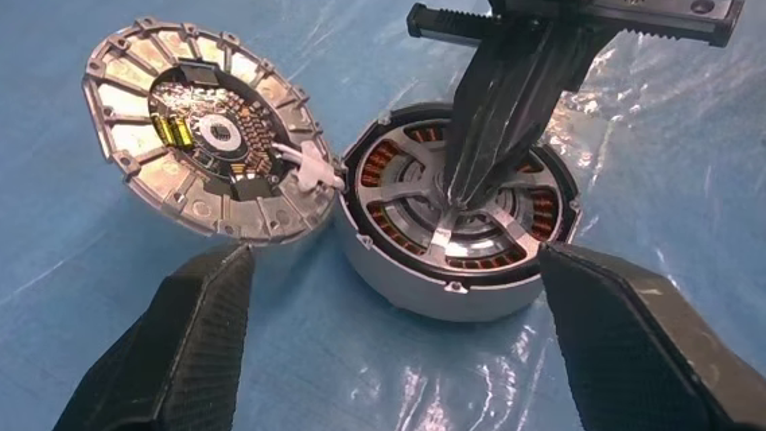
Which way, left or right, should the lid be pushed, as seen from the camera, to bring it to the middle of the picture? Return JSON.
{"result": "right"}
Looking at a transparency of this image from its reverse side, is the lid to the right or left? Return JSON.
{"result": "right"}
